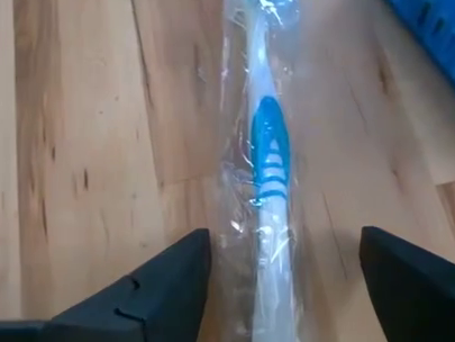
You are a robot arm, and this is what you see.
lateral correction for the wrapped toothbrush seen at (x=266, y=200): left by 0.3 inches
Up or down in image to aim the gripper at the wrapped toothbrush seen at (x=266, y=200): up
